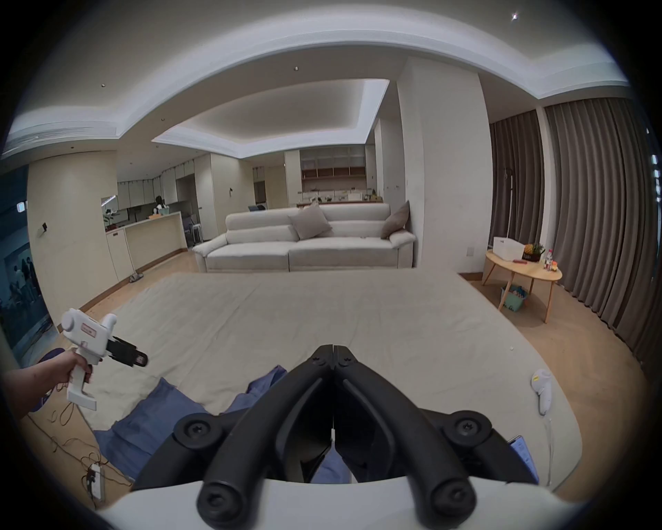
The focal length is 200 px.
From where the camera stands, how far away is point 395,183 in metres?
3.394

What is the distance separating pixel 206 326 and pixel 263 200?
677.7 centimetres

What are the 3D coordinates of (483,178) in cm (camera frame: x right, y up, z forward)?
(150.5, 85.1, 142.0)

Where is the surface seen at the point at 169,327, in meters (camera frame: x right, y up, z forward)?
(-0.668, -0.257, 0.606)

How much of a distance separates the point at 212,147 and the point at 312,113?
2.653 meters

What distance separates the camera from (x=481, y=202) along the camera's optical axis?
59.39 inches

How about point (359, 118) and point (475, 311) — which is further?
point (359, 118)

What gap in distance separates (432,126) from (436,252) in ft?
3.964

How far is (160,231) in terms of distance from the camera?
3177mm

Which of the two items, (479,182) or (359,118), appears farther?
(359,118)

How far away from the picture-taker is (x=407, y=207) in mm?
2016

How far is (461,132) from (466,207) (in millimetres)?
747

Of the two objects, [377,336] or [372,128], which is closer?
[377,336]

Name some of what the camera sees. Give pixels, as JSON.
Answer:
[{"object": "power strip", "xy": [93, 476]}, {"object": "round wooden side table", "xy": [539, 271]}]

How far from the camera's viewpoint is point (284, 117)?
3263 mm

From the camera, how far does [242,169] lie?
5.622m

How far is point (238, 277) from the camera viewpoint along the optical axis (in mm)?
1102

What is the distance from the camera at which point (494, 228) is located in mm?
2732
